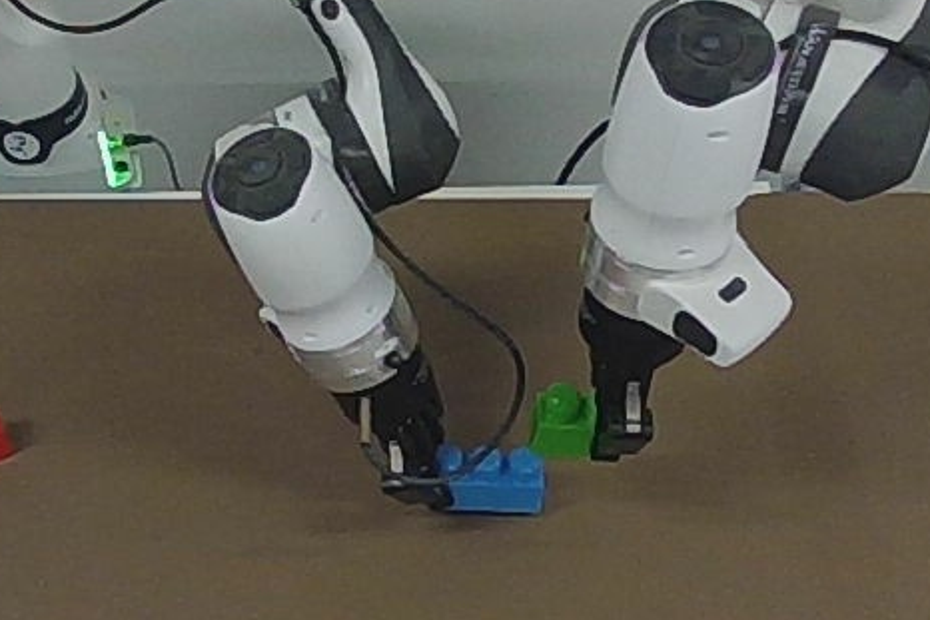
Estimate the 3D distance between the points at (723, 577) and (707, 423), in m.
0.155
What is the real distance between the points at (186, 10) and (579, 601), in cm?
118.9
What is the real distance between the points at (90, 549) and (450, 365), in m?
0.355
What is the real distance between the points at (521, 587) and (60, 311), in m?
0.506
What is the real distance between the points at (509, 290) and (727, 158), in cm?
52.0
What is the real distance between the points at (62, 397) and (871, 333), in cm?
74.1
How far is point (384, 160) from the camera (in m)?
0.835
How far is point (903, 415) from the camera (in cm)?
108.7
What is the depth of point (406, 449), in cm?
92.0
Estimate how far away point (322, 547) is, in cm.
100.5
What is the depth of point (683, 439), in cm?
107.6
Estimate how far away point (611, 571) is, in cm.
99.6
